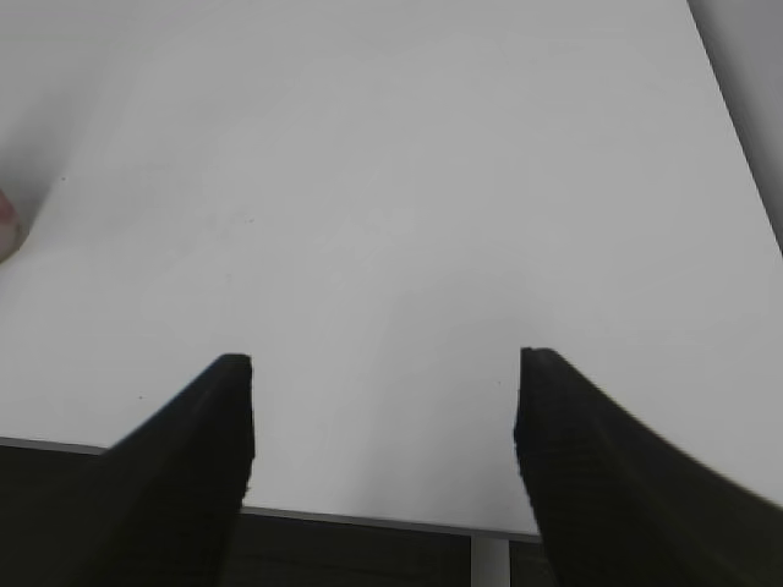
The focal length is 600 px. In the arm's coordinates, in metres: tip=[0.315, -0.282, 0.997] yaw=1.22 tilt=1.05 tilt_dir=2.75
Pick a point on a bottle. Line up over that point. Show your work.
Bottle: at (6, 220)
Where the gripper would land: (353, 586)
Error right in the picture ≈ -0.245 m
Error up in the picture ≈ 0.231 m
Picture right, in the arm's axes = (cos(yaw), sin(yaw)) = (cos(1.22), sin(1.22)) = (0.344, 0.939)
Picture up, in the arm's axes = (-sin(yaw), cos(yaw)) = (-0.939, 0.344)
Move = error right * picture right + error up * picture up = -0.245 * (0.344, 0.939) + 0.231 * (-0.939, 0.344) = (-0.301, -0.151) m
New position = tip + move = (0.315, -0.282) + (-0.301, -0.151) = (0.014, -0.433) m
Length of the move = sqrt((-0.301)^2 + (-0.151)^2) = 0.337 m
Already lined up (within 0.02 m)? 0.337 >= 0.02, so no
